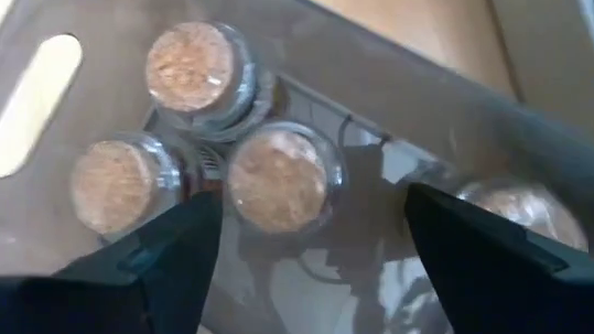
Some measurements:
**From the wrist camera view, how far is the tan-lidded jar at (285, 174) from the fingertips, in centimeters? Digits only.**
1.3

